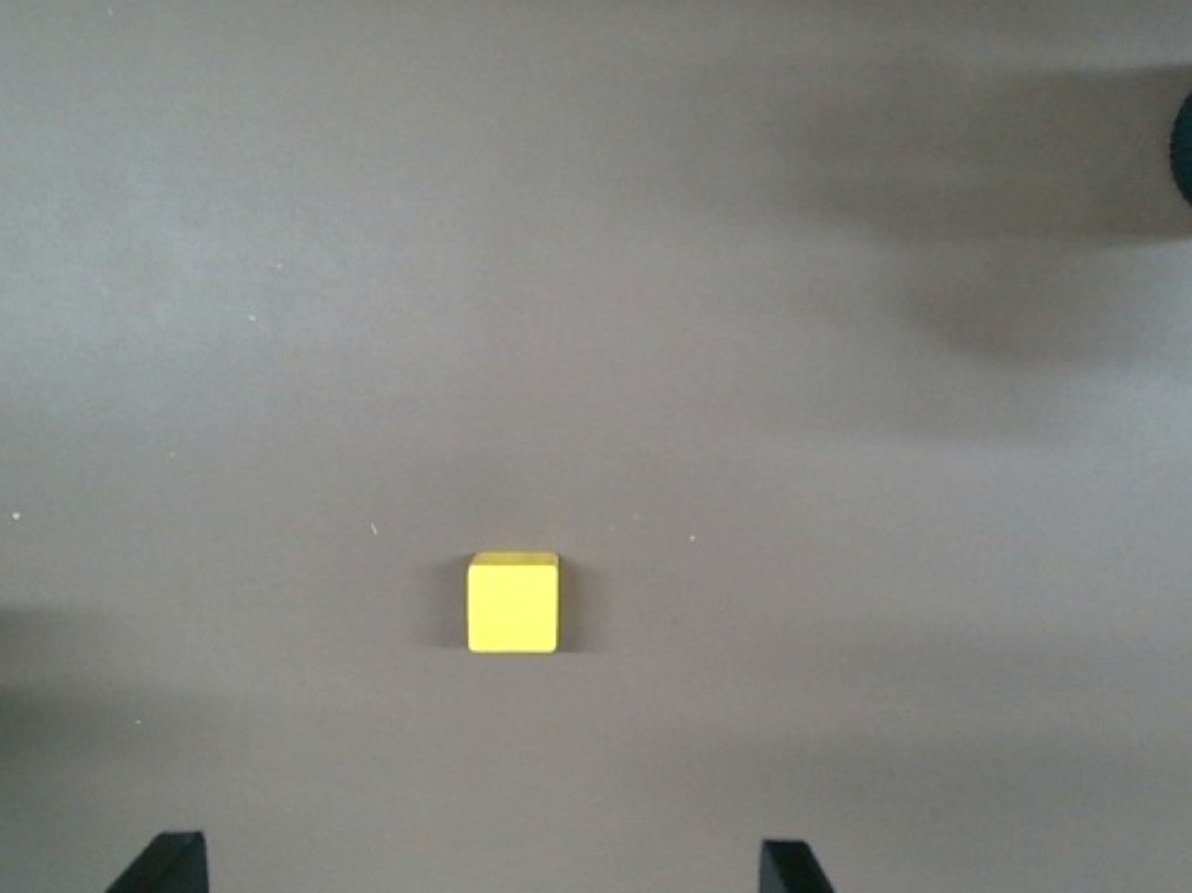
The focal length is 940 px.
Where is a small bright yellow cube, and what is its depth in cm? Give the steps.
Pixel: (513, 588)
Endpoints: (512, 554), (512, 651)
Span in the image = 651 - 554 = 97 px
True span ≈ 5.4 cm
Distance = focal length * true span / span in the image = 940 * 5.4 / 97 = 52.3 cm
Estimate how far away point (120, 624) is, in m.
0.58
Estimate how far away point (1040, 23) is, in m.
0.52
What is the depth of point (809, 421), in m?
0.56
